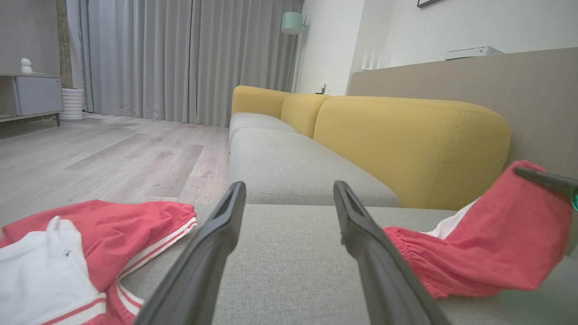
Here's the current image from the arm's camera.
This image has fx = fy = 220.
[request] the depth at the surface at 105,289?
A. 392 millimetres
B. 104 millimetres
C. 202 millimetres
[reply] C. 202 millimetres
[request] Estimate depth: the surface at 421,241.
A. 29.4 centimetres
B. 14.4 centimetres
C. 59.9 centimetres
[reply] A. 29.4 centimetres
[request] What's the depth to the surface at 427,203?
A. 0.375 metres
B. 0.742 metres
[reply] B. 0.742 metres
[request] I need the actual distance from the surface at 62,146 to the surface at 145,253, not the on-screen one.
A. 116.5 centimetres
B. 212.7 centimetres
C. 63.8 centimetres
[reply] B. 212.7 centimetres
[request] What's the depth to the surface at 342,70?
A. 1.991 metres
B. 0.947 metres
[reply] A. 1.991 metres
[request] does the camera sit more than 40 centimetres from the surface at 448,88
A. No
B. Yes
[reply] B. Yes
